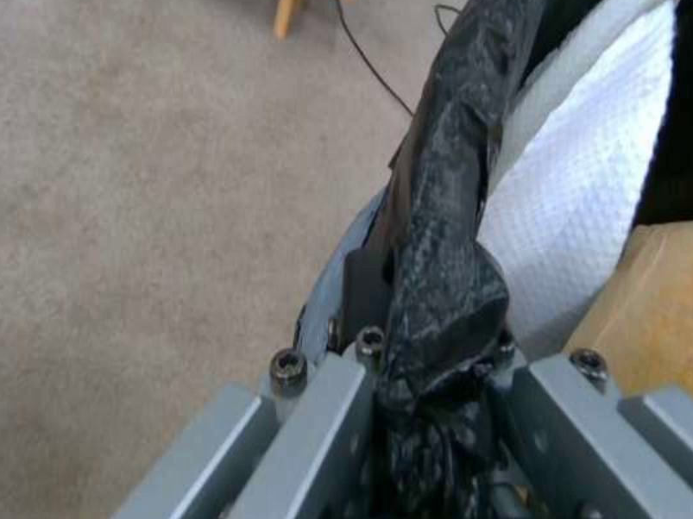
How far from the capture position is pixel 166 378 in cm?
54.1

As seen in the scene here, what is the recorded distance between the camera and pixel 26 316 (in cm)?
52.0

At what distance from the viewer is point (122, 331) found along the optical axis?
551 millimetres

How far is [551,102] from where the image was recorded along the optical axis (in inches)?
4.63

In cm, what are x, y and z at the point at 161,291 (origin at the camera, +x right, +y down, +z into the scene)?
(-25.2, 3.3, 59.4)

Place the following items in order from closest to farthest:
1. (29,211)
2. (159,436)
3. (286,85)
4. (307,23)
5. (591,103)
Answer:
(591,103)
(159,436)
(29,211)
(286,85)
(307,23)

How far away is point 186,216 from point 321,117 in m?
0.371

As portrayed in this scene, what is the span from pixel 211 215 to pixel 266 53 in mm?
416

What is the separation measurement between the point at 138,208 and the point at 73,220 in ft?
0.269

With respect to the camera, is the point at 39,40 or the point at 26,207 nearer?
the point at 26,207

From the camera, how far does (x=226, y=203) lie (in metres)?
0.712

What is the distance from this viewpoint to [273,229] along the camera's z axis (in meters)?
0.719

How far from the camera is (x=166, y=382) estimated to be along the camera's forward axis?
1.764 feet

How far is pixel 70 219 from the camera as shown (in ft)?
1.973

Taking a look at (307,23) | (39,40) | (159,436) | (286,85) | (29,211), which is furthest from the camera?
(307,23)

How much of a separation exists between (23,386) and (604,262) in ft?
1.880

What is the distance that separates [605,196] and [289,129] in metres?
0.791

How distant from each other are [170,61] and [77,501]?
2.043ft

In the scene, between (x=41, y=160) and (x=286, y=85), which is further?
(x=286, y=85)

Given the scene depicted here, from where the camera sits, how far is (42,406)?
1.580ft

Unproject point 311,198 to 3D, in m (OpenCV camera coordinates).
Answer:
(-0.064, -0.086, 0.788)

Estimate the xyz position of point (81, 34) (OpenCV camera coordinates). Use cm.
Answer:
(-48.7, -31.3, 78.9)

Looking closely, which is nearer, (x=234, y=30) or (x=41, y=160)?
(x=41, y=160)
